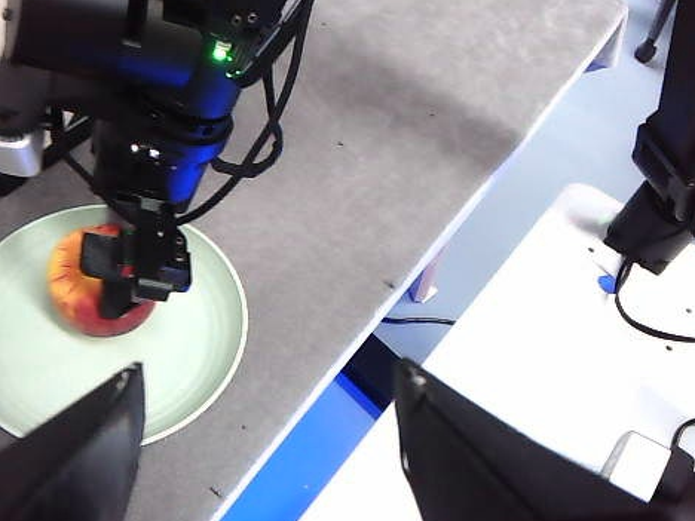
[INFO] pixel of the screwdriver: not visible
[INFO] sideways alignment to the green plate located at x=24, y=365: 170 mm left
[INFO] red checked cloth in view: NO
